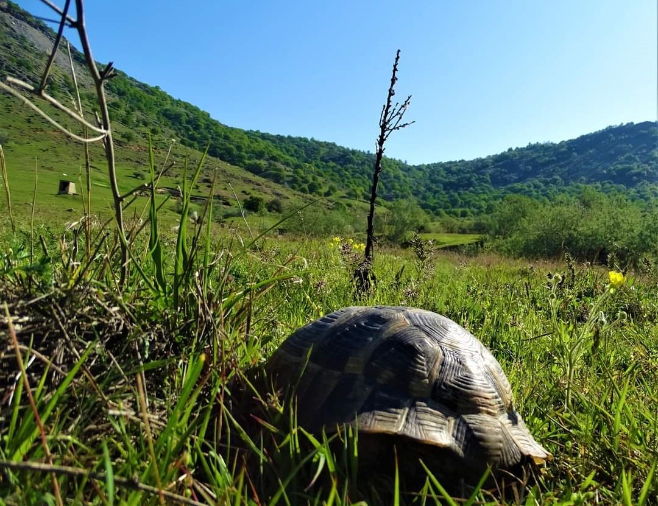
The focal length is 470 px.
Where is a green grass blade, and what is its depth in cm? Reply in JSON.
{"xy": [154, 228], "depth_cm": 45.6}
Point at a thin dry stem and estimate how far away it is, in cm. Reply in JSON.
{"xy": [148, 434], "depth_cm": 29.3}
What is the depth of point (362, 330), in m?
0.50
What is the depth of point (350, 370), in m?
0.47
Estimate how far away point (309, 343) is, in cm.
49.8
